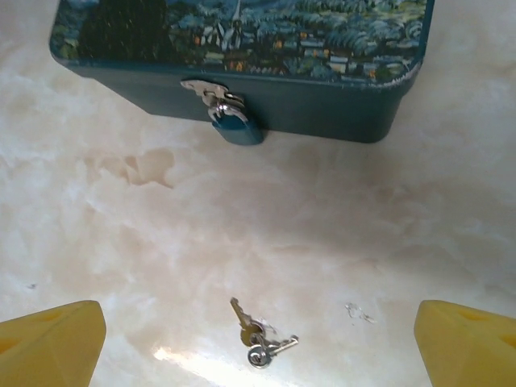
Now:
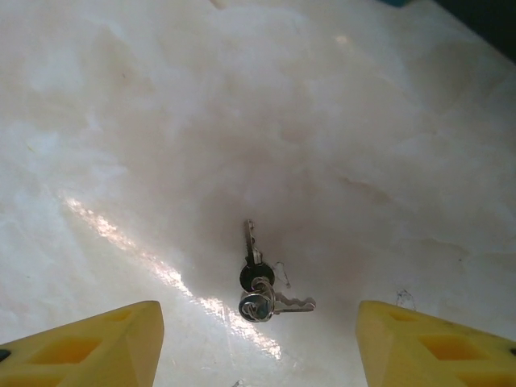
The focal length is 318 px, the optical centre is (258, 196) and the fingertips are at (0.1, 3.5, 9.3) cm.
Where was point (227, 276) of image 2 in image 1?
[233, 343]
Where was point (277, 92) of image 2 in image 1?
[218, 216]
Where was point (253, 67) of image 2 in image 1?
[201, 209]
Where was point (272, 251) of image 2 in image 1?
[255, 312]
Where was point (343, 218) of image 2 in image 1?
[287, 273]
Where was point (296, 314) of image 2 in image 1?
[288, 350]
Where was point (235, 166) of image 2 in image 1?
[213, 269]
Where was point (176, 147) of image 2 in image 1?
[178, 272]
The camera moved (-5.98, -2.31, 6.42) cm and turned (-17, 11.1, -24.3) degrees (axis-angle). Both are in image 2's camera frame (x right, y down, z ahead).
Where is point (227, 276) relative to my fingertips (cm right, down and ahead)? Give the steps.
In image 1: (233, 343)
Lens distortion: small
With the camera's turn undone = (233, 343) rotated by (17, -11.1, 24.3) degrees = (137, 212)
Disparity in x = 137 - 227 = -90 px
Pixels from centre = 137 - 258 = -121 px
Depth = (focal length × move right - pixels from centre × move ahead) / disparity = (318 × (-5.98) - (-121) × 6.42) / (-90) = (-1901.64 - (-776.82)) / (-90) = -1124.82 / (-90) = 12.5 cm
Right of the camera = (x - centre x) × depth / focal length = (227 - 258) × 12.5 / 318 = -1.2 cm
Down from the camera = (y - centre y) × depth / focal length = (276 - 196) × 12.5 / 318 = 3.1 cm
Offset = (right, down, depth) - fingertips = (-1.2, 3.1, 12.5) - (0.1, 3.5, 9.3) = (-1.3, -0.4, 3.2) cm
Is that point where the fingertips would close? no
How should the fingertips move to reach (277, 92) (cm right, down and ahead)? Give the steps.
In image 1: (218, 216)
Lens distortion: small
With the camera's turn undone = (218, 216) rotated by (17, -11.1, 24.3) degrees = (168, 88)
Disparity in x = 168 - 277 = -109 px
Pixels from centre = 168 - 258 = -90 px
Depth = (focal length × move right - pixels from centre × move ahead) / disparity = (318 × (-5.98) - (-90) × 6.42) / (-109) = (-1901.64 - (-577.8)) / (-109) = -1323.84 / (-109) = 12.1 cm
Right of the camera = (x - centre x) × depth / focal length = (277 - 258) × 12.1 / 318 = 0.7 cm
Down from the camera = (y - centre y) × depth / focal length = (92 - 196) × 12.1 / 318 = -4.0 cm
Offset = (right, down, depth) - fingertips = (0.7, -4.0, 12.1) - (0.1, 3.5, 9.3) = (0.6, -7.5, 2.8) cm
Is that point where the fingertips would close? no
